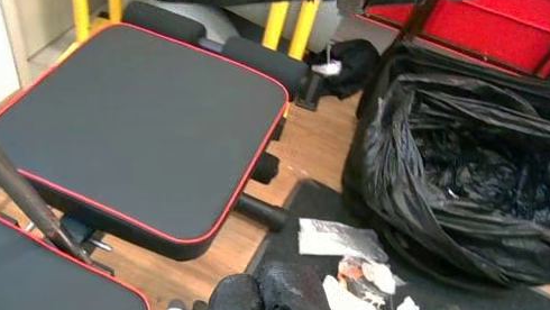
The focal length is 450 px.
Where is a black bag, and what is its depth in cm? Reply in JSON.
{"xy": [467, 166], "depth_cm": 113.1}
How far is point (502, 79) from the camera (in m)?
1.03
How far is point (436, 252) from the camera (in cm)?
93.7
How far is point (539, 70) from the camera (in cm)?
123.8
